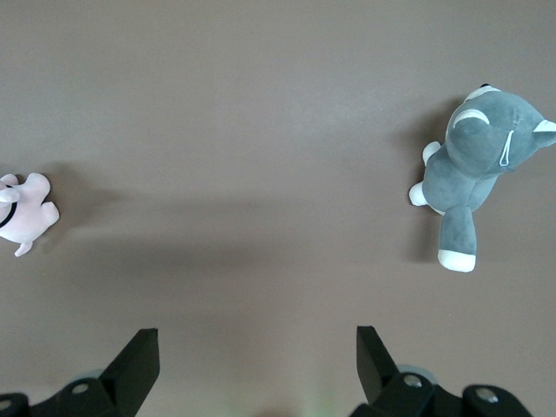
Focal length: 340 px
Exercise: find the lateral displacement from the fingertips to the grey-and-white husky plush at x=478, y=166.
28.6 cm right
How far is the grey-and-white husky plush at x=478, y=166 displaced vertically from the end effector's aim, in the end effector frame?
8.5 cm up
